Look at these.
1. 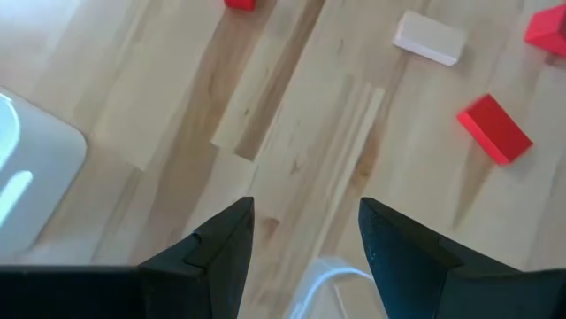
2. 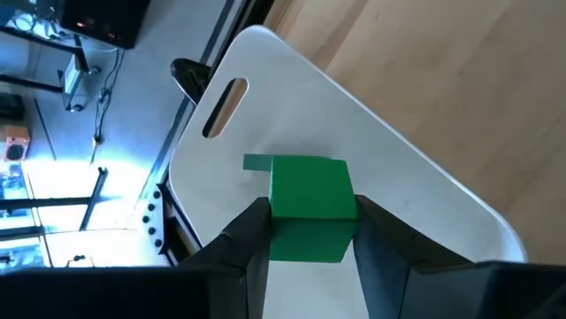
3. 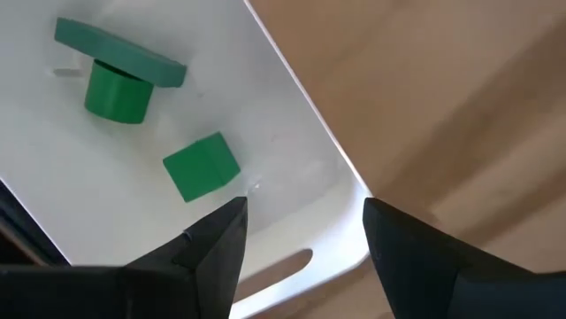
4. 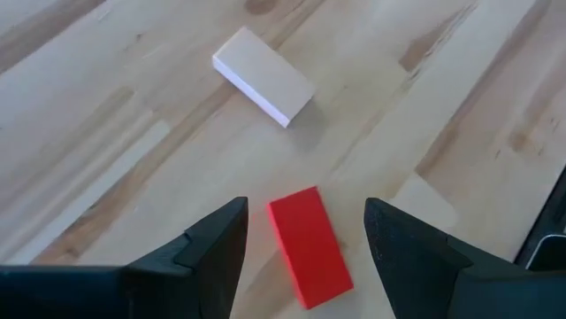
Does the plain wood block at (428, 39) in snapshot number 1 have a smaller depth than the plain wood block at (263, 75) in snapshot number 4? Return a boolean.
False
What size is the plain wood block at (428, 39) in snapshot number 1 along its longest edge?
Approximately 0.06 m.
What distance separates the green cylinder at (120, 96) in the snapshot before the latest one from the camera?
Approximately 0.18 m.
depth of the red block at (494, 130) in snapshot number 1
Approximately 0.26 m.
